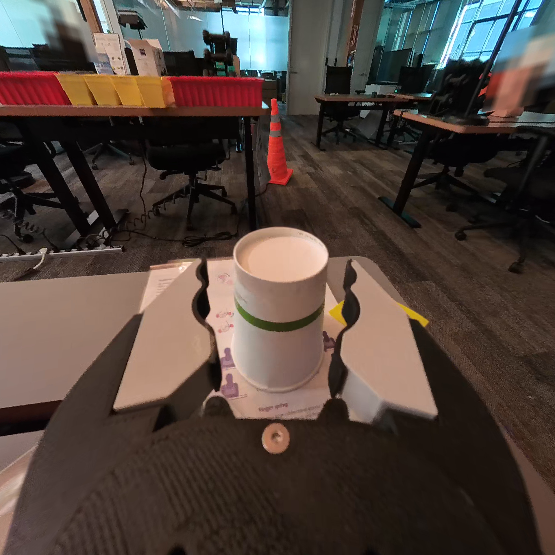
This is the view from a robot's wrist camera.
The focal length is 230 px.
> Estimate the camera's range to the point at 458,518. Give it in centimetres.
~4.0 centimetres
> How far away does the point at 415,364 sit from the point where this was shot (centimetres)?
~7.0 centimetres
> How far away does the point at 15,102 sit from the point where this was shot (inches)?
~38.8 inches
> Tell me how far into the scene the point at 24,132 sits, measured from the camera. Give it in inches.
~47.7 inches
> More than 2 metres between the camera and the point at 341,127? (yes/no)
yes
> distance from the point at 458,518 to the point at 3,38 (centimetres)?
~600.4 centimetres
